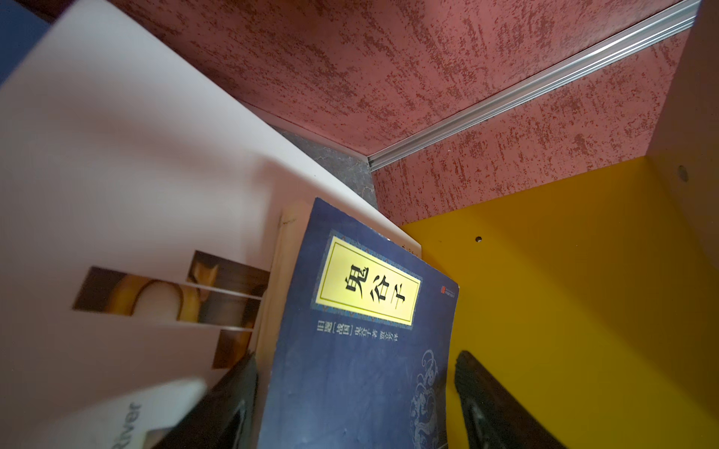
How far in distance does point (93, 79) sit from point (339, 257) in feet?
0.344

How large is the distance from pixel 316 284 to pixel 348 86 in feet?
1.310

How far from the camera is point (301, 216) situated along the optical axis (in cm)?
12.1

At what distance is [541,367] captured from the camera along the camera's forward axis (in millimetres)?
185

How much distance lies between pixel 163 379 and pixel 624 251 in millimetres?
275

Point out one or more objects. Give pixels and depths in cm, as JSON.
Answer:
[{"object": "navy book", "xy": [350, 369], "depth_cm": 12.7}]

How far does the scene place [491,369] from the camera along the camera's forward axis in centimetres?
20.1

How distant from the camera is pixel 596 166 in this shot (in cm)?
49.7

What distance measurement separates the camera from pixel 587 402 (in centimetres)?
16.5

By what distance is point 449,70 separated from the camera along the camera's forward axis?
448 mm

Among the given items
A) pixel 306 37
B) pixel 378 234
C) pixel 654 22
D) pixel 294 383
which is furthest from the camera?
pixel 654 22

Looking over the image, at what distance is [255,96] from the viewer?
410 millimetres

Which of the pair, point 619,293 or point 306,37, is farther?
point 306,37

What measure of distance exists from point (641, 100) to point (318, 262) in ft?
2.248

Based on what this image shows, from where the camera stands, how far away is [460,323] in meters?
0.225

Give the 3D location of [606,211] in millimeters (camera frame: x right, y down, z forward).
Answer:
(194, -8, 196)

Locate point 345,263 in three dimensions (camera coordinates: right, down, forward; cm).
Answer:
(-0.6, 1.9, 12.9)

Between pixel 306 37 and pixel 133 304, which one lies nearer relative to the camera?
pixel 133 304
